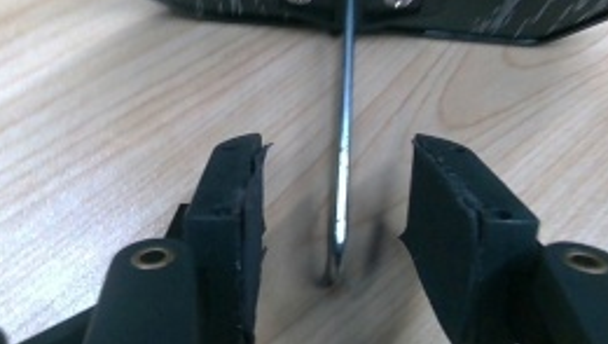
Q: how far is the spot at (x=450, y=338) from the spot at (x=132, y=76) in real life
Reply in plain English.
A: Straight line: 0.103 m.
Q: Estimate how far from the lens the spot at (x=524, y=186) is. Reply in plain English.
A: Estimated at 0.121 m.
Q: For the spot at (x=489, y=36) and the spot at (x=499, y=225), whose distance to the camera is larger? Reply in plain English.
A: The farther one is the spot at (x=489, y=36).
